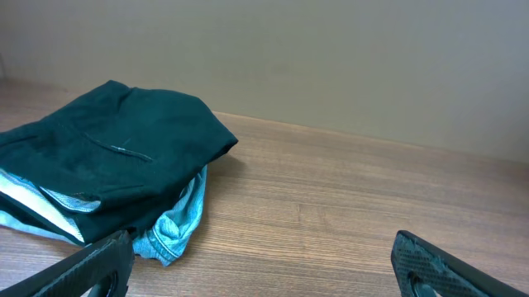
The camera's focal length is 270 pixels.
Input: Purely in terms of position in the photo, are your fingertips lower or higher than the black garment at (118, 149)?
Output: lower
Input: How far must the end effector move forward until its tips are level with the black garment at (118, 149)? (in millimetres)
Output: about 221 millimetres
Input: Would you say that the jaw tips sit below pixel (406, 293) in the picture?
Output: nope
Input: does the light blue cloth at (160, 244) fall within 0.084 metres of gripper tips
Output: nope
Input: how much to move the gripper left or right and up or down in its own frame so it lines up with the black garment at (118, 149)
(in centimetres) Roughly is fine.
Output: left by 18 centimetres, then down by 7 centimetres
